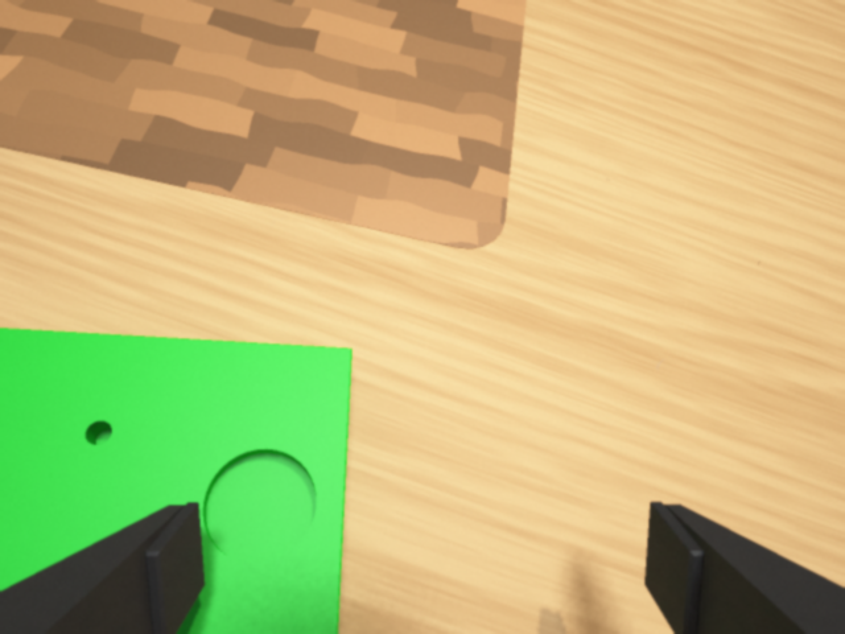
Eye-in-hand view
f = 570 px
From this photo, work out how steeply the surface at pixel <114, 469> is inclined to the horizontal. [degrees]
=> About 0°.
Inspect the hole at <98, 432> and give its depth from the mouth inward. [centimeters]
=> About 0.7 cm.
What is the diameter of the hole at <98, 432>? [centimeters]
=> About 0.5 cm.
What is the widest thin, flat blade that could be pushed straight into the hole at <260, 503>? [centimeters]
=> About 2.3 cm.
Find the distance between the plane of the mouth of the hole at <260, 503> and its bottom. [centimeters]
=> About 0.4 cm.
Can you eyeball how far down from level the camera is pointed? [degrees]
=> About 62°.
